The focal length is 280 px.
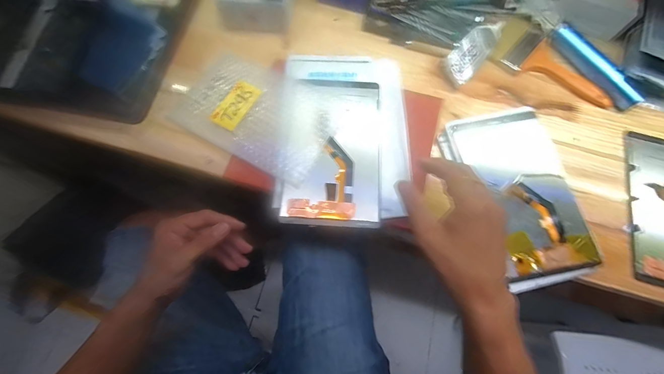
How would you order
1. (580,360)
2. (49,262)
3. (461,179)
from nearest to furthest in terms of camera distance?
(461,179)
(580,360)
(49,262)

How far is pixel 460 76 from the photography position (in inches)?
15.98

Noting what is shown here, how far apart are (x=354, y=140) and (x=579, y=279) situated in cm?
30.8

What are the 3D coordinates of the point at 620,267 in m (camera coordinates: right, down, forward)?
(0.336, 0.094, 0.327)

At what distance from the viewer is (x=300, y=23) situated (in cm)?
43.1

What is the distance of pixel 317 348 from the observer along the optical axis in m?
0.411

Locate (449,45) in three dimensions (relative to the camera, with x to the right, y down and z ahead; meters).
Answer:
(0.173, -0.208, 0.415)

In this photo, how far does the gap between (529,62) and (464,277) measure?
358 mm

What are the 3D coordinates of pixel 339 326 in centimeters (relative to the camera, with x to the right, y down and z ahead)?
(1.1, 20.6, 41.5)

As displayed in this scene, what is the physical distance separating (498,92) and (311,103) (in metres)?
0.269

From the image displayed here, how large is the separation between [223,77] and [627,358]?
866 millimetres

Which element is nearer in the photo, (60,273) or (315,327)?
(315,327)

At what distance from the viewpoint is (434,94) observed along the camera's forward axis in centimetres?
39.8

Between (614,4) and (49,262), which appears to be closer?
(614,4)

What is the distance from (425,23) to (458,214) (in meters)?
0.331

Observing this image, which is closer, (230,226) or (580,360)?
(230,226)

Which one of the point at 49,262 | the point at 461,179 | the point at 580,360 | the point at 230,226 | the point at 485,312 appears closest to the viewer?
the point at 485,312

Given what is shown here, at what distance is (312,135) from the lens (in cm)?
34.4

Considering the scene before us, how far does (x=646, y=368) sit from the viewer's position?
1.740 ft

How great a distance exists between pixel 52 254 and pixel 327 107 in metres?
0.863

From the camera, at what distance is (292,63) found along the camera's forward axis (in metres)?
0.395

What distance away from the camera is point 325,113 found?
0.357 m

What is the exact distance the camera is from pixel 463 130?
0.370 meters
